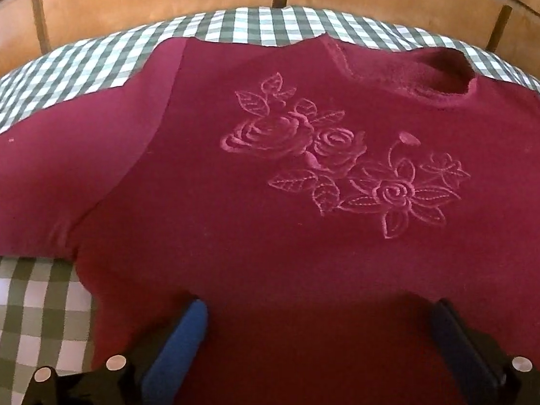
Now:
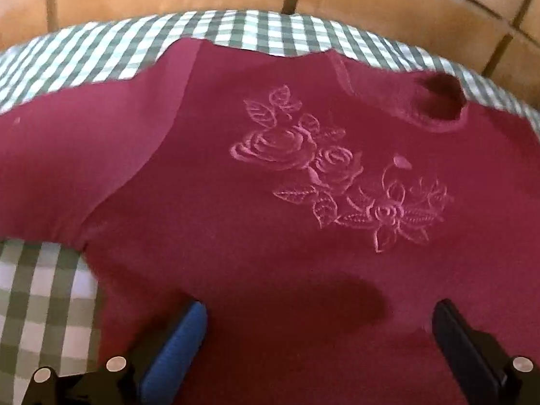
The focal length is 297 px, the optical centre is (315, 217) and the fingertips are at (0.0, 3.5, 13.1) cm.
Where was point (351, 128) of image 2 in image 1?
[351, 109]
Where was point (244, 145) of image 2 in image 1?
[235, 136]
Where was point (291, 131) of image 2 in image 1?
[286, 117]
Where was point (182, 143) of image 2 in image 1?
[172, 141]
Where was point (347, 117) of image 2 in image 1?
[346, 98]
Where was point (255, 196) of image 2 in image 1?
[249, 188]
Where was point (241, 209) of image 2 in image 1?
[232, 200]
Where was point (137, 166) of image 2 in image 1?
[127, 168]
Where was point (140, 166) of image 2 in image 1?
[130, 168]
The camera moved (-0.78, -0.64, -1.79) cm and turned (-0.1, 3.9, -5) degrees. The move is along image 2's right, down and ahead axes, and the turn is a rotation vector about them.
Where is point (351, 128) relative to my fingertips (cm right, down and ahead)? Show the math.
Match in image 1: (351, 109)
Lens distortion: too large to triangulate
Depth ≈ 18.7 cm
Right of the camera ≈ 2.4 cm
Down from the camera ≈ -5.8 cm
Offset = (right, down, depth) - fingertips = (2.4, -5.8, 18.7) - (0.0, 3.5, 13.1) = (2.4, -9.3, 5.6) cm
Would the fingertips close on that exact spot? no
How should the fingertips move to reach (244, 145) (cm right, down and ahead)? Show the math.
Match in image 1: (235, 136)
Lens distortion: small
Without the rotation = (235, 136) rotated by (0.1, -3.9, 5) degrees = (220, 126)
Shift in x = 220 - 244 = -24 px
Pixels from centre = 220 - 315 = -95 px
Depth = (focal length × move right - pixels from centre × move ahead) / shift = (297 × (-0.78) - (-95) × (-1.79)) / (-24) = (-231.66 - 170.05) / (-24) = -401.71 / (-24) = 16.7 cm
Right of the camera ≈ -4.2 cm
Down from the camera ≈ -4.2 cm
Offset = (right, down, depth) - fingertips = (-4.2, -4.2, 16.7) - (0.0, 3.5, 13.1) = (-4.2, -7.7, 3.6) cm
Would the fingertips close on that exact spot? no
